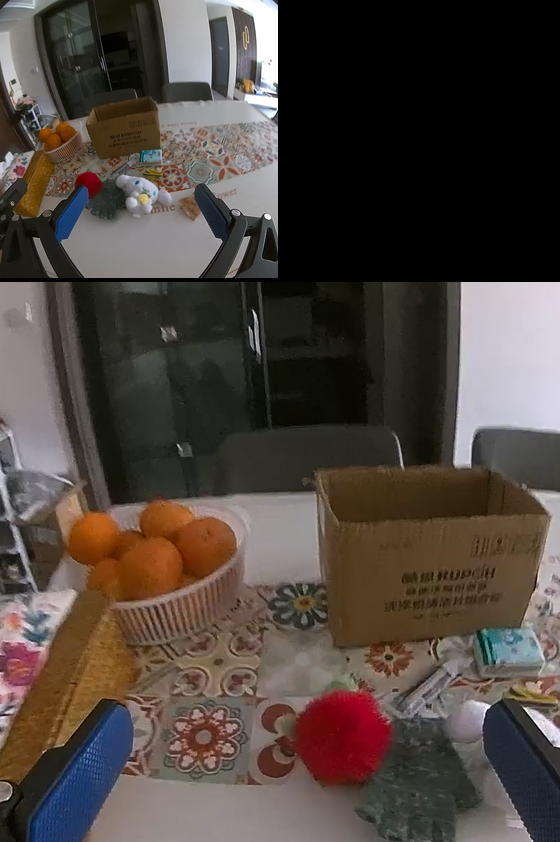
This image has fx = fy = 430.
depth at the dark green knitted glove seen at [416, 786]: 10.8 inches.
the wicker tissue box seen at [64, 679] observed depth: 12.5 inches.
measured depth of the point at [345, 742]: 11.2 inches.
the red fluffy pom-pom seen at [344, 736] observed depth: 11.2 inches.
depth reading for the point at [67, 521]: 65.1 inches.
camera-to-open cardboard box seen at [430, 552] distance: 15.1 inches.
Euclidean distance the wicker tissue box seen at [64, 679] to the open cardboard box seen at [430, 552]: 13.7 inches.
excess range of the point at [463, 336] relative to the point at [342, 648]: 32.7 inches.
